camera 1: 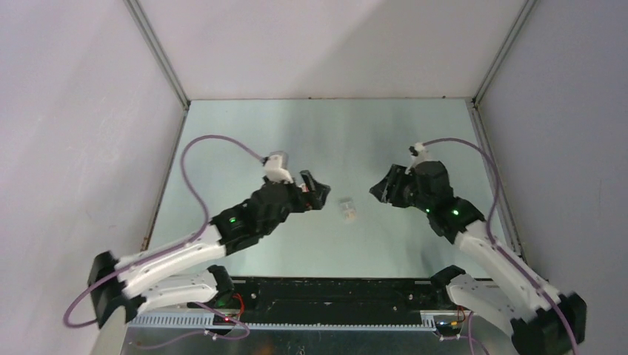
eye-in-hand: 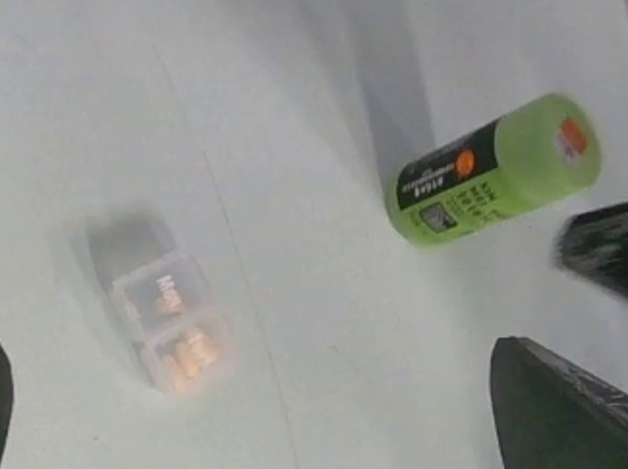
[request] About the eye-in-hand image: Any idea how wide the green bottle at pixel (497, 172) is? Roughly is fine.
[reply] 5 centimeters
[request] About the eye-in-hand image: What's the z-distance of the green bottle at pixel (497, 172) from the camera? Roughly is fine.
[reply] 40 centimeters
